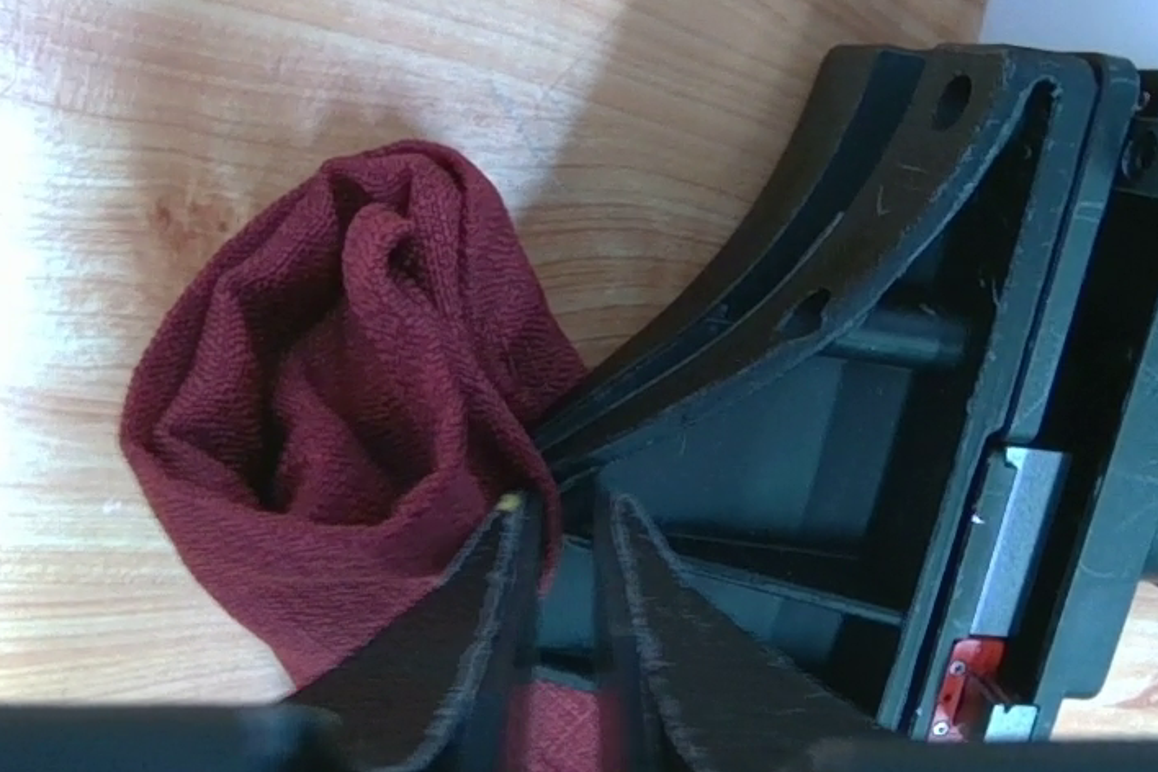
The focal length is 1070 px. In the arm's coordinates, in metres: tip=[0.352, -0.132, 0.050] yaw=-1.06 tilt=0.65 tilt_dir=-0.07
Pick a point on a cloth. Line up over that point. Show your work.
Cloth: at (357, 365)
Spot straight below the gripper: (477, 419)
Offset right in the picture ≈ -0.025 m
Offset up in the picture ≈ 0.020 m
Picture right, in the arm's axes = (cos(yaw), sin(yaw)) = (cos(-1.06), sin(-1.06)) = (0.489, -0.872)
Picture up, in the arm's axes = (-sin(yaw), cos(yaw)) = (0.872, 0.489)
Move = offset right · picture right + offset up · picture up = -0.025 · (0.489, -0.872) + 0.020 · (0.872, 0.489) = (0.005, 0.032) m
Target = tip + move = (0.352, -0.132) + (0.005, 0.032) = (0.357, -0.100) m
Length of the move = √(0.005² + 0.032²) = 0.032 m
Lined up before the move (within 0.02 m)? 0.032 ≥ 0.02, so no
